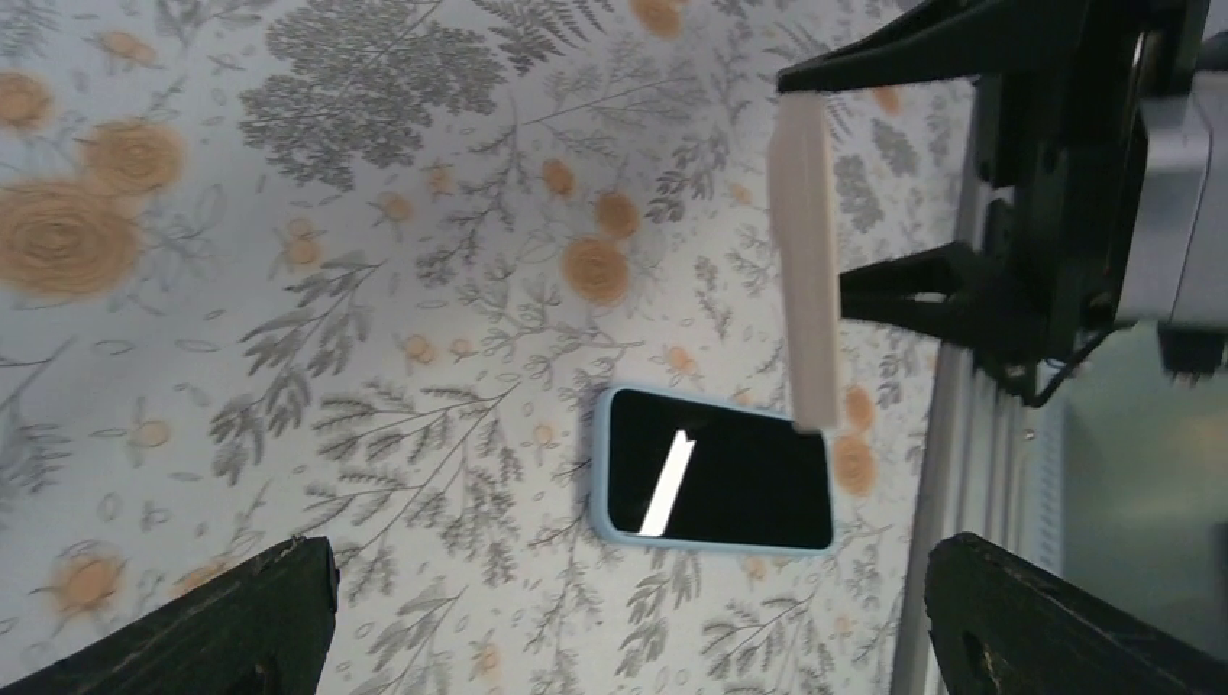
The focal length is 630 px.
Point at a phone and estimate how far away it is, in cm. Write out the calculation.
Position in the image: (710, 474)
Edge pixels: (708, 550), (718, 401)
Size in the image = √((718 − 708)² + (550 − 401)²) = 149 px
Real size ≈ 7.6 cm
Depth = focal length × real size ÷ size in the image = 630 × 7.6 ÷ 149 = 32.1 cm
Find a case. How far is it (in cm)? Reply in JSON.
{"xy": [598, 500], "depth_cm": 28.3}
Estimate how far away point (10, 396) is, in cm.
20.1
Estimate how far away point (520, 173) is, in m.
0.330
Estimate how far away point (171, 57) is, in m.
0.259
